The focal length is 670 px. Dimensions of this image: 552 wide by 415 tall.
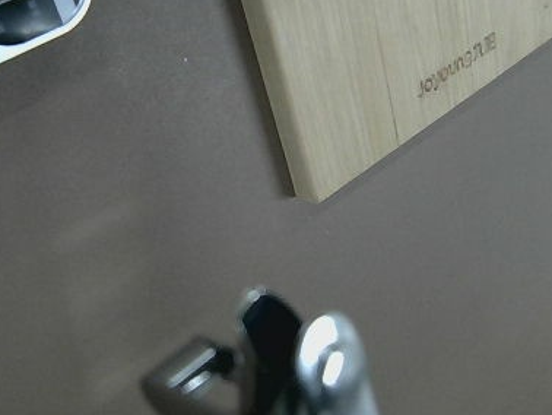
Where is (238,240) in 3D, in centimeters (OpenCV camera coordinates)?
(-1.9, 1.7, 34.3)

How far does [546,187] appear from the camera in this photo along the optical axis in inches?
20.77

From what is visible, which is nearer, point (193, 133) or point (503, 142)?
point (193, 133)

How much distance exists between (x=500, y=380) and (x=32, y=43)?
0.47 metres

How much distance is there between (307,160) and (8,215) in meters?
0.15

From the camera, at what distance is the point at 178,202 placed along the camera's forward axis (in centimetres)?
31.3

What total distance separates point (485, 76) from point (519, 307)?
21.7 centimetres

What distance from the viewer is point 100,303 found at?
0.30m

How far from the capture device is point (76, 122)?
27.0 centimetres

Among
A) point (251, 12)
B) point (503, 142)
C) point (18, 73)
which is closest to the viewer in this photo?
point (18, 73)

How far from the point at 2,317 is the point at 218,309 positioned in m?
0.11

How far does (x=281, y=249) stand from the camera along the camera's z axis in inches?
14.35

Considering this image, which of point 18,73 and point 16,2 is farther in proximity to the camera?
point 18,73

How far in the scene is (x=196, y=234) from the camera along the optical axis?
32.4 centimetres

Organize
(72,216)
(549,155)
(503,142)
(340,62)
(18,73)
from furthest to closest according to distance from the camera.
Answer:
(549,155)
(503,142)
(340,62)
(72,216)
(18,73)

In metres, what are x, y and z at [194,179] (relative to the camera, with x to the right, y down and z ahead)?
(-0.038, -0.013, 0.316)

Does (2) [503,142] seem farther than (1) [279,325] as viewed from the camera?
Yes

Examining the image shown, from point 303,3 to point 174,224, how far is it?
0.12 meters

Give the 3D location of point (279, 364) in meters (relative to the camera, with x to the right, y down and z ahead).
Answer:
(0.001, 0.037, 0.159)

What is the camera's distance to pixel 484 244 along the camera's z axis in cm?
49.4

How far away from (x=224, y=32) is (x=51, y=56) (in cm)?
8.3

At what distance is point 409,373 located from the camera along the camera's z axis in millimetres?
475

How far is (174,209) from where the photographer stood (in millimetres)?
312
